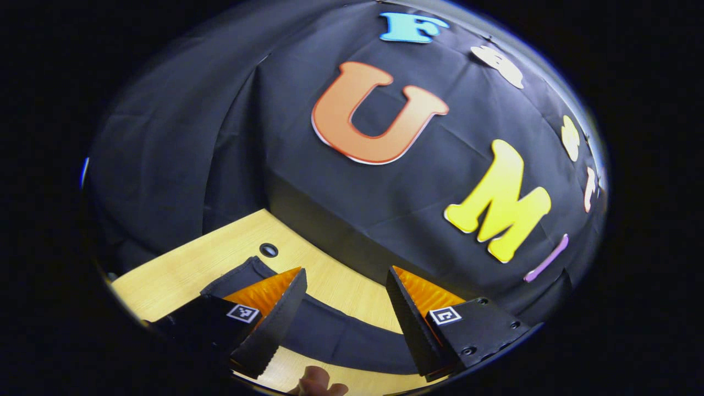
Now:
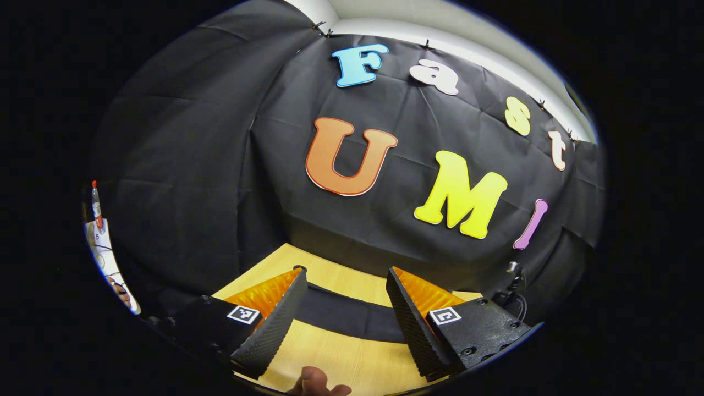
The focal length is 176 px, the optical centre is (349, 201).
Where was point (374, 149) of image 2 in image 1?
[414, 111]
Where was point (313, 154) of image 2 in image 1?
[327, 99]
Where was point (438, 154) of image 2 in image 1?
[495, 142]
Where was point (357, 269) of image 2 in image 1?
[342, 264]
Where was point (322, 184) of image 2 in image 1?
[327, 138]
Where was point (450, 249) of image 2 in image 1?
[468, 268]
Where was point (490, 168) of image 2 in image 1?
[541, 182]
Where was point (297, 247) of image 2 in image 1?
[275, 217]
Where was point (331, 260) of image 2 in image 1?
[314, 244]
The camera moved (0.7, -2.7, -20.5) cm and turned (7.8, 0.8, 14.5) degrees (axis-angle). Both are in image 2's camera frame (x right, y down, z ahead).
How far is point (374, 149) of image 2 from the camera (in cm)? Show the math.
In image 1: (414, 111)
Lens distortion: too large to triangulate
Depth by eye ≈ 59.6 cm
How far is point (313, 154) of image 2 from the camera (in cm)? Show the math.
In image 1: (327, 99)
Lens distortion: too large to triangulate
Depth by eye ≈ 63.0 cm
